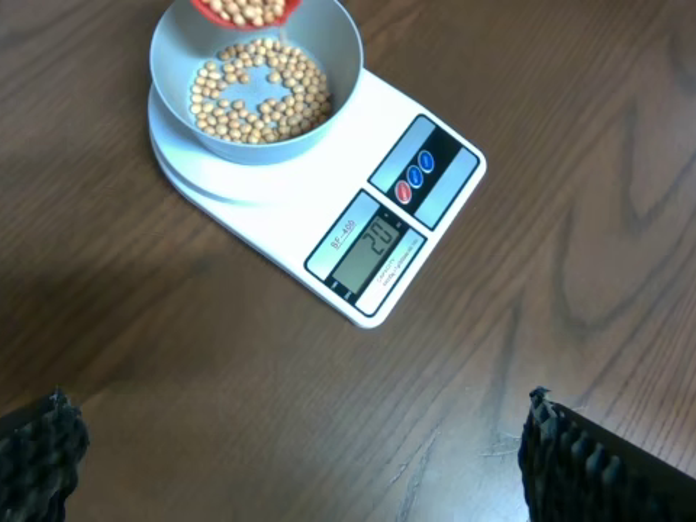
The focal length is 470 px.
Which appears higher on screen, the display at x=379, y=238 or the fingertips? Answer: The display at x=379, y=238.
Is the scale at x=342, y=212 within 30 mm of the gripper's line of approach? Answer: No.
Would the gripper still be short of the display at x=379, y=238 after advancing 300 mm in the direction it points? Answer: No.
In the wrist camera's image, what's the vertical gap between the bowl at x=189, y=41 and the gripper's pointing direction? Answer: 67 mm up.
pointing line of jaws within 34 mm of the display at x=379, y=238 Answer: No.
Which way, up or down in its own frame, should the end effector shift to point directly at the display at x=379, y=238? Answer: Down.
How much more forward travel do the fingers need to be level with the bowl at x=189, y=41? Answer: Approximately 251 mm.
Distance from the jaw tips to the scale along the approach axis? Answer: Approximately 220 mm.
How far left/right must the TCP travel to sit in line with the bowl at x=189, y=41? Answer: 72 mm to the left.
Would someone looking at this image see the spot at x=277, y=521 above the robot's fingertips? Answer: No.
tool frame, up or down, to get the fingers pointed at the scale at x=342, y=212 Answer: Down.
